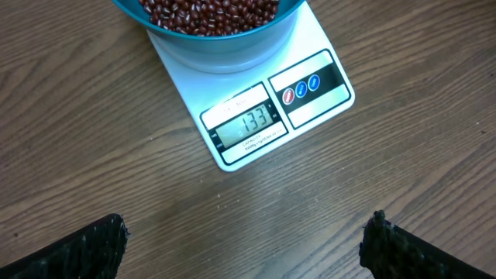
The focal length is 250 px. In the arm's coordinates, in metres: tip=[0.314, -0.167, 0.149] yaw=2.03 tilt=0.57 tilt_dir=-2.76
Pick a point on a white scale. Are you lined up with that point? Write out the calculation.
White scale: pixel (259, 98)
Where the gripper would land: (239, 192)
Error right in the image ~ 0.017 m
Error up in the image ~ 0.090 m
Image right, in the arm's axes = (cos(yaw), sin(yaw)) = (cos(2.03), sin(2.03)) = (-0.443, 0.896)
Image up, in the arm's axes = (-sin(yaw), cos(yaw)) = (-0.896, -0.443)
Move = error right * image right + error up * image up = 0.017 * (-0.443, 0.896) + 0.090 * (-0.896, -0.443) = (-0.088, -0.025) m
Target = tip + move = (0.314, -0.167) + (-0.088, -0.025) = (0.226, -0.192) m
Length of the move = sqrt((-0.088)**2 + (-0.025)**2) = 0.091 m
Lined up (within 0.02 m)? 0.091 >= 0.02, so no
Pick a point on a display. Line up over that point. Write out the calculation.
Display: pixel (253, 120)
Where the gripper would land: (239, 192)
Error right in the image ~ 0.013 m
Error up in the image ~ 0.068 m
Image right, in the arm's axes = (cos(yaw), sin(yaw)) = (cos(2.03), sin(2.03)) = (-0.443, 0.896)
Image up, in the arm's axes = (-sin(yaw), cos(yaw)) = (-0.896, -0.443)
Move = error right * image right + error up * image up = 0.013 * (-0.443, 0.896) + 0.068 * (-0.896, -0.443) = (-0.067, -0.018) m
Target = tip + move = (0.314, -0.167) + (-0.067, -0.018) = (0.247, -0.185) m
Length of the move = sqrt((-0.067)**2 + (-0.018)**2) = 0.069 m
Lined up to begin with (within 0.02 m)? 0.069 >= 0.02, so no
